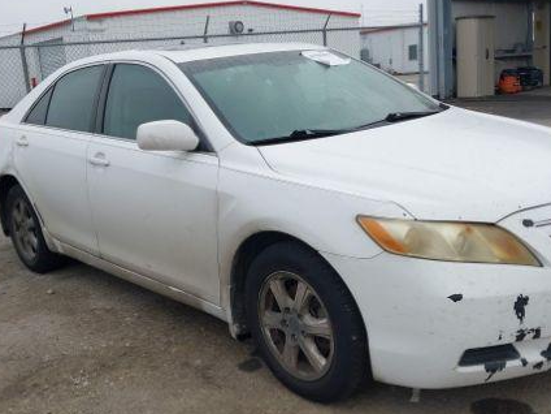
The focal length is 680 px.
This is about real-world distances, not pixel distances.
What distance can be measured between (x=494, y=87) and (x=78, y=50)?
1515 cm

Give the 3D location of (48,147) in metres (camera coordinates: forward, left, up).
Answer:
(4.53, 1.52, 0.40)

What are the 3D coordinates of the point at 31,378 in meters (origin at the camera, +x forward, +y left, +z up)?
(3.53, 1.26, -0.89)

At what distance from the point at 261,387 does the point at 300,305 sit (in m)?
0.56

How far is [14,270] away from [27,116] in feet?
4.13

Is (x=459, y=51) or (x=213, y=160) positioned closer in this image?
(x=213, y=160)

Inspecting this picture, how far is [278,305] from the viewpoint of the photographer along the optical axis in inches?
121

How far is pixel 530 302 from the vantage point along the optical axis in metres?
2.51

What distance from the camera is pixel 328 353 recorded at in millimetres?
2963

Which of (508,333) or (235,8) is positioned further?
(235,8)

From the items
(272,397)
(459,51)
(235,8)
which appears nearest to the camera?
(272,397)

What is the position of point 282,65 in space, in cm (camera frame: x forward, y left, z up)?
(393, -4, 82)

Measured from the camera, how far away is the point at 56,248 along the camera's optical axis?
15.6 ft

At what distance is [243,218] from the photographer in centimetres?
306

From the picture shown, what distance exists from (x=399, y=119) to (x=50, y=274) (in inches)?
117

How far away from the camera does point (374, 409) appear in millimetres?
2965

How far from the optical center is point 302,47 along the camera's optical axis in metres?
4.23

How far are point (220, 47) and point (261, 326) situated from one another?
6.08 ft

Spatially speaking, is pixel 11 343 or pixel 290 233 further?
pixel 11 343

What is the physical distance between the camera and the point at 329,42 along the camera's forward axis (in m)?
29.8

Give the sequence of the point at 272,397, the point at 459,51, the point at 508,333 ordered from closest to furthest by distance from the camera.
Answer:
the point at 508,333, the point at 272,397, the point at 459,51

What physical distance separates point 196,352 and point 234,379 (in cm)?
40

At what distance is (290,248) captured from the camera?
291cm
